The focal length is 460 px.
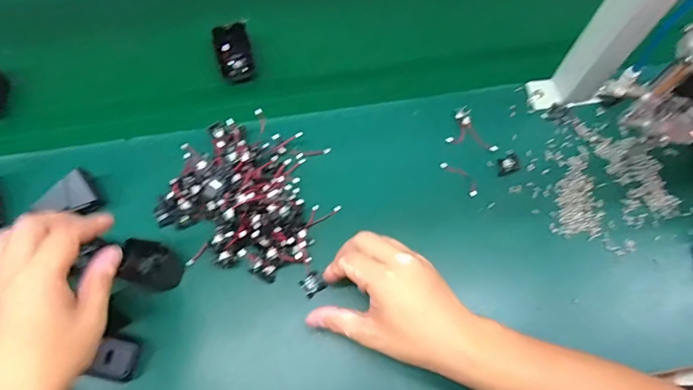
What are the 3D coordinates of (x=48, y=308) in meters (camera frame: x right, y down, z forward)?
(-0.211, 0.081, 0.323)

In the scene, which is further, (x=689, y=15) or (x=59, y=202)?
(x=59, y=202)

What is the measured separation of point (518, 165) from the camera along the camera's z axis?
0.52m

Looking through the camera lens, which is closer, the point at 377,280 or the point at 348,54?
the point at 377,280

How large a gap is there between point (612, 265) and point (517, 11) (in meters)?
0.61

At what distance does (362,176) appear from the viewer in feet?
1.91

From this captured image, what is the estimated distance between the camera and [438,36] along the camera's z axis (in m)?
1.02

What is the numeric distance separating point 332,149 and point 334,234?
108 mm

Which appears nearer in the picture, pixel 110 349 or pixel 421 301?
pixel 421 301

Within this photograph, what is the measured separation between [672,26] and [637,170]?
0.875 feet

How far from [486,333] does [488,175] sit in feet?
0.69

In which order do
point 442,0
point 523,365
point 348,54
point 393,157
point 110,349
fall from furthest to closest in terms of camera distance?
point 348,54, point 442,0, point 393,157, point 110,349, point 523,365

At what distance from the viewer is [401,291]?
38.1cm

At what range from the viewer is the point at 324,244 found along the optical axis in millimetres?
574

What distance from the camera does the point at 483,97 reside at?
542 mm

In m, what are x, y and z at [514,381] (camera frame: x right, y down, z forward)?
(0.135, 0.149, 0.365)

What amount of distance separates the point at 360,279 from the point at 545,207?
0.25m

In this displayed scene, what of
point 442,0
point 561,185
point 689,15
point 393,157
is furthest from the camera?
point 442,0

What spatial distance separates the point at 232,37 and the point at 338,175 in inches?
8.55

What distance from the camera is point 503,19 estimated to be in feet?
3.05

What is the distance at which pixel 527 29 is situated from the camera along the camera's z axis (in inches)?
35.68

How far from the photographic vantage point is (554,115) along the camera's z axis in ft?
1.80

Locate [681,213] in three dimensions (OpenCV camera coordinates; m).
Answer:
(0.371, 0.020, 0.505)
